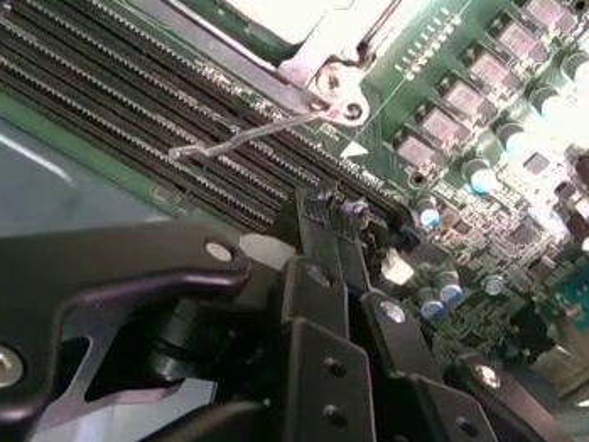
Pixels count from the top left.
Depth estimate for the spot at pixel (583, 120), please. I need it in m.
Roughly 0.209 metres
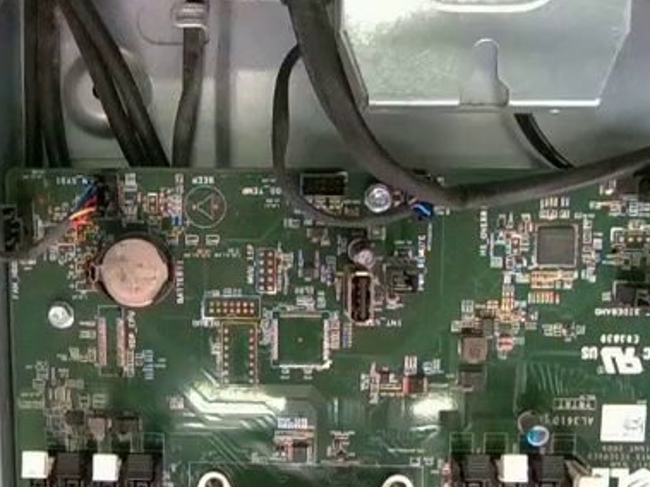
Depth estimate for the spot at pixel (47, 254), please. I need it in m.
Roughly 0.197 metres
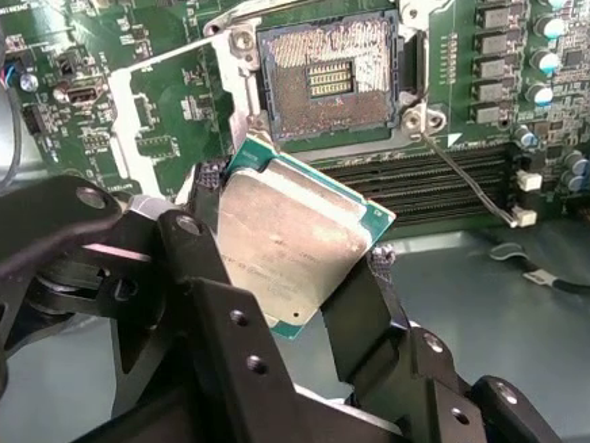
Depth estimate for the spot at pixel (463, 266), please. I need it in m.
Roughly 0.277 metres
